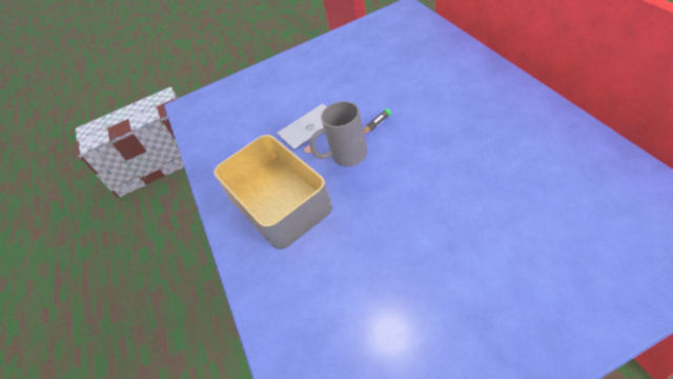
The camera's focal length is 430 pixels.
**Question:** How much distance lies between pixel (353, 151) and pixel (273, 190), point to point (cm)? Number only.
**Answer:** 16.8

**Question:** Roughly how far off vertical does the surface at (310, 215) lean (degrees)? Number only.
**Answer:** 0

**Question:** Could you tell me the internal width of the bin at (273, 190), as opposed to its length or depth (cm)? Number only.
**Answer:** 12.3

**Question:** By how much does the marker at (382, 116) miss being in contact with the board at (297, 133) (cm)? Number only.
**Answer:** 6.4

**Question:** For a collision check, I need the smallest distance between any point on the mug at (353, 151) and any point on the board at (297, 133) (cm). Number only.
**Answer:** 5.4

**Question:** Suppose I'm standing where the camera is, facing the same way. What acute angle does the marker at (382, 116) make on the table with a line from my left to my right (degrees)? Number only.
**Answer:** 44

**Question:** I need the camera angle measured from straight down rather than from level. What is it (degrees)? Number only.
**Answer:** 41

